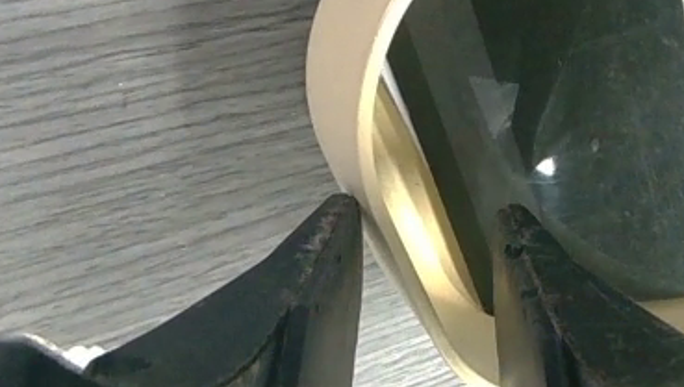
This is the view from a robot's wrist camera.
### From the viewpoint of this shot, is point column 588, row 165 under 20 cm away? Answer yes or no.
yes

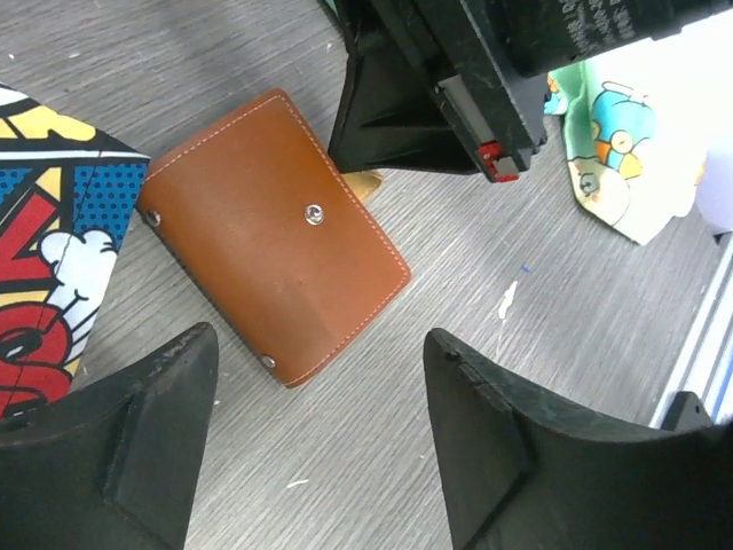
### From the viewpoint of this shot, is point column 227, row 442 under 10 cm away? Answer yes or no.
no

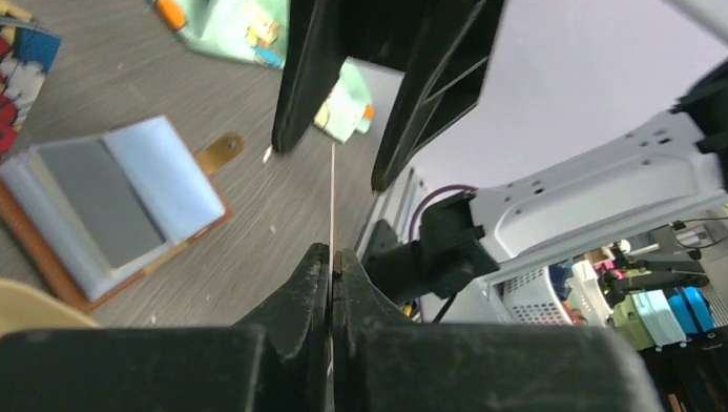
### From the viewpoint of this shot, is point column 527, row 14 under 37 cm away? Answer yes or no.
no

